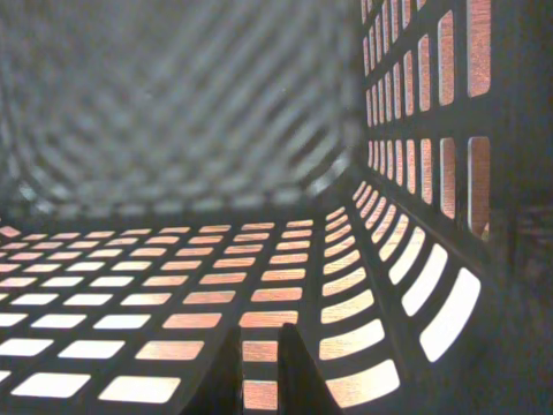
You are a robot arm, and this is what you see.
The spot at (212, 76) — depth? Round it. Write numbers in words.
Thirty-one centimetres
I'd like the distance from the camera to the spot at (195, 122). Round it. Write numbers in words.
Thirty-two centimetres
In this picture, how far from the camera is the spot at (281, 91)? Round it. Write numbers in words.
Thirty centimetres
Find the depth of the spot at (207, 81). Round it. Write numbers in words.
Thirty-one centimetres
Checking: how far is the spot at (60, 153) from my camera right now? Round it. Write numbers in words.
Thirty-five centimetres
